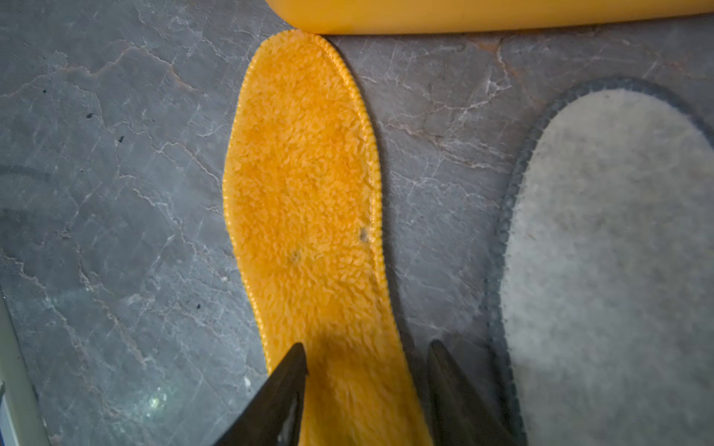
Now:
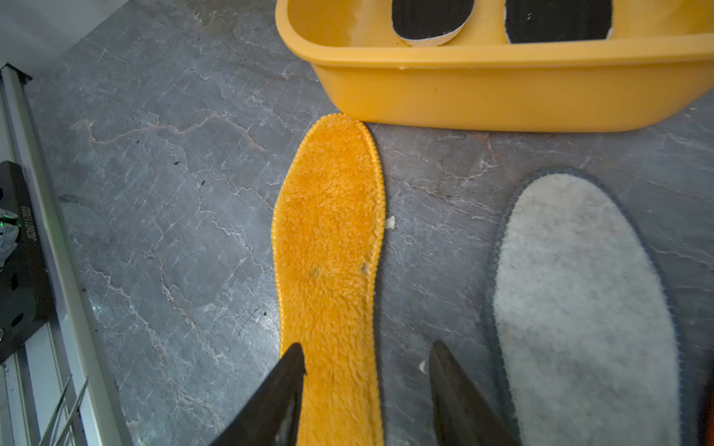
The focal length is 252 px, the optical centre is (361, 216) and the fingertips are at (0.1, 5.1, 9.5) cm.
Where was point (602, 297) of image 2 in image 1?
[672, 279]
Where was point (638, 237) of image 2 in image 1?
out of view
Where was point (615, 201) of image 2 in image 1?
[701, 127]
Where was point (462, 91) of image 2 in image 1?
out of view
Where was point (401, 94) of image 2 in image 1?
out of view
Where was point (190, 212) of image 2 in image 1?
[107, 179]
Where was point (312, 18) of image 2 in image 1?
out of view
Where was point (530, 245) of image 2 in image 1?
[558, 204]
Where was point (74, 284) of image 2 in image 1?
out of view
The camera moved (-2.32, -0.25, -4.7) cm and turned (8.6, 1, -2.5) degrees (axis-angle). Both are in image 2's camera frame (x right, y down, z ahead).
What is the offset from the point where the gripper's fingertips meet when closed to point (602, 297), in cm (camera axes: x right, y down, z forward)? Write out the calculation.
Match in image 1: (672, 279)
Lens distortion: small
Without the rotation = (672, 279) rotated by (-8.6, -1, 2.5) degrees = (674, 333)
Disparity in x = 674 - 602 = 72 px
Pixels from centre = 674 - 361 = 313 px
Depth = (focal length * move right - pixels from centre * move ahead) / disparity = (252 * (-2.32) - 313 * (-4.7)) / 72 = (-584.64 - (-1471.1)) / 72 = 886.46 / 72 = 12.3 cm
Right of the camera: about 11.8 cm
Down from the camera: about 3.7 cm
Offset = (right, down, depth) - fingertips = (11.8, 3.7, 12.3) - (0.1, 5.1, 9.5) = (11.7, -1.4, 2.8) cm
Between the fingers? no
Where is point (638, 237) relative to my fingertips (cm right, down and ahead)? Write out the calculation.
Match in image 1: out of view, so can't triangulate
Estimated depth: about 12.9 cm
Right of the camera = (x - centre x) * depth / focal length = (638 - 361) * 12.9 / 252 = 14.2 cm
Down from the camera = (y - centre y) * depth / focal length = (237 - 216) * 12.9 / 252 = 1.1 cm
Offset = (right, down, depth) - fingertips = (14.2, 1.1, 12.9) - (0.1, 5.1, 9.5) = (14.1, -4.0, 3.4) cm
Between the fingers? no
